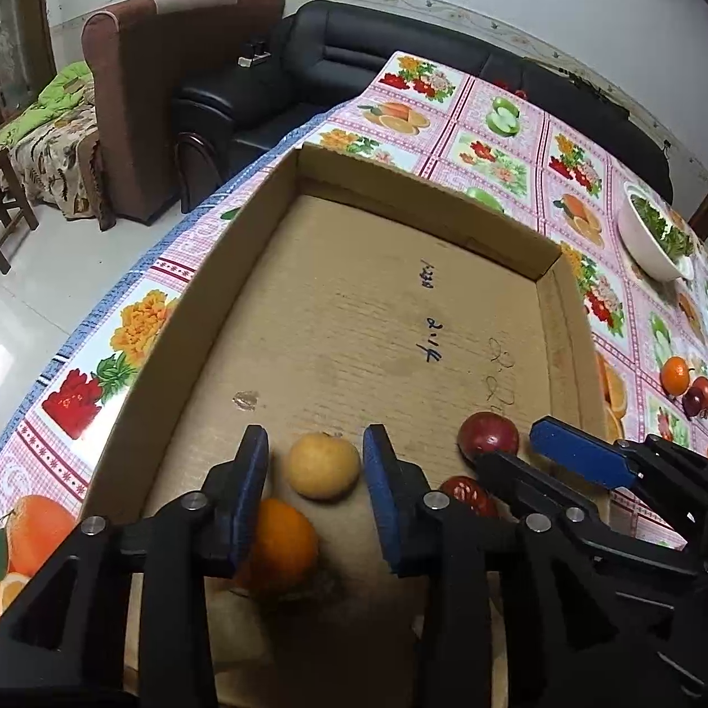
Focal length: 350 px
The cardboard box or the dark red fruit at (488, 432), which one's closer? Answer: The dark red fruit
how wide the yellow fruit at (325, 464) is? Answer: 2.8cm
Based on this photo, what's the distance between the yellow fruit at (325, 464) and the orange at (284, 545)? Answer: 3.4cm
